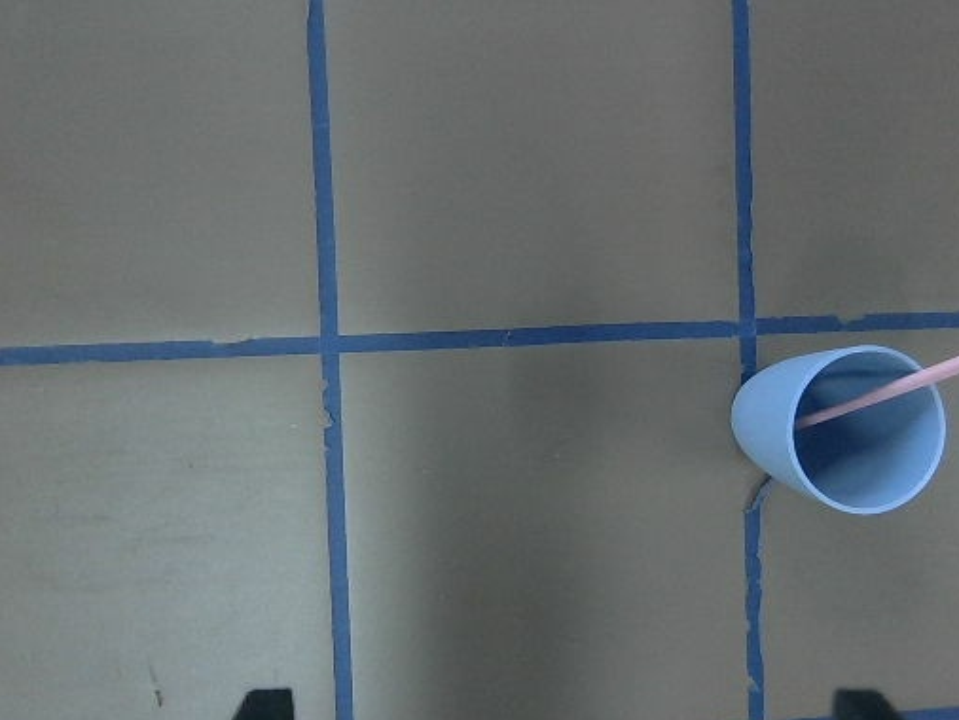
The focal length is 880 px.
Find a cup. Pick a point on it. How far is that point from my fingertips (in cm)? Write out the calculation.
Where the fingertips would meet: at (556, 710), depth ≈ 16.0 cm
Cup: at (836, 436), depth ≈ 48.9 cm
Ahead = object depth - fingertip depth = 48.9 - 16.0 = 32.9 cm
Right of the fingertips ≈ 18.1 cm
Down from the fingertips ≈ -3.5 cm
Total distance = sqrt(ahead^2 + right^2 + down^2) = sqrt(32.9^2 + 18.1^2 + (-3.5)^2) = 37.7 cm
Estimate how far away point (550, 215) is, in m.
0.497
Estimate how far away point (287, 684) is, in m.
0.495
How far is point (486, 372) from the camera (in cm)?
49.7
